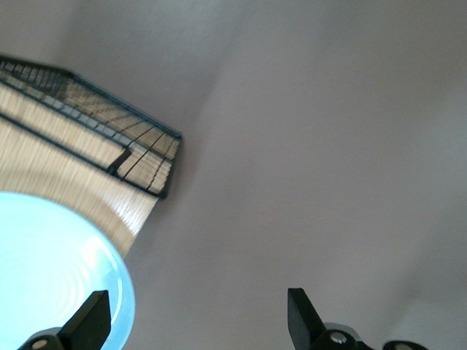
Q1. Q: lateral offset of the plate at column 39, row 258 from the end effector's fingertips.
A1. Left: 13.5 centimeters.

Q2. By how much should the gripper move forward to bring its tips level with the plate at column 39, row 258?
A2. 8.1 centimeters.

